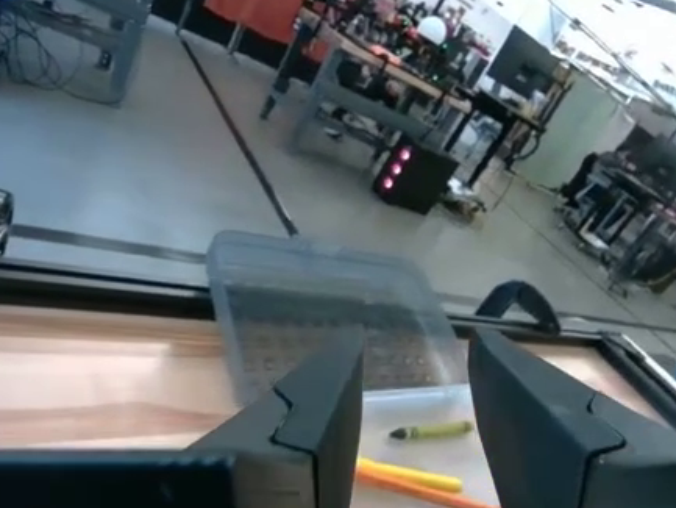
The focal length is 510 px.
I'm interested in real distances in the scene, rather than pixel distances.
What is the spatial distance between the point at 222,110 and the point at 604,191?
12.629 feet

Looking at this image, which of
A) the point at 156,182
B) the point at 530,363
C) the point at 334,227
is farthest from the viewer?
the point at 334,227

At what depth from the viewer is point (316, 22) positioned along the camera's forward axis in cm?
371.1

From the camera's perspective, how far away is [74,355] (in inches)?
12.12

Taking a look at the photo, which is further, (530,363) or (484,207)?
(484,207)

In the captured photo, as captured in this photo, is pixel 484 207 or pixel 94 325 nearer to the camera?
pixel 94 325

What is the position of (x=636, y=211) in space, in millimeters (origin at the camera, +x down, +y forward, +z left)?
(-434, 4943, -3053)

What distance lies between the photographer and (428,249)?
3.642 metres

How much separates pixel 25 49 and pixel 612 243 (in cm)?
528.2

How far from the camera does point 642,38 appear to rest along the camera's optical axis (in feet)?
15.985

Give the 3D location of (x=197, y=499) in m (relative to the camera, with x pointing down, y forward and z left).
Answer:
(0.017, 0.035, 0.010)

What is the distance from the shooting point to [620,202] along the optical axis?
16.433 feet

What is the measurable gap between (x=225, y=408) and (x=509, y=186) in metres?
5.827

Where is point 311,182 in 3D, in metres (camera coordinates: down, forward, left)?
(-0.517, 3.703, 0.184)

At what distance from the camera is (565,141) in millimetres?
5300

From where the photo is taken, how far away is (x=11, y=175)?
221.2 cm

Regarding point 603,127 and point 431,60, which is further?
point 603,127

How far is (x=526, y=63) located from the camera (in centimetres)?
420.3

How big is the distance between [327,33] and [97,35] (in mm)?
1396

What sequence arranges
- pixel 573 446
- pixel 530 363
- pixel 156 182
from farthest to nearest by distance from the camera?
pixel 156 182 → pixel 530 363 → pixel 573 446

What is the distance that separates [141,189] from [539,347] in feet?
7.679

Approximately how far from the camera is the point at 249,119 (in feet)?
13.995

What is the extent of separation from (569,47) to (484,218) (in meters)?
2.055
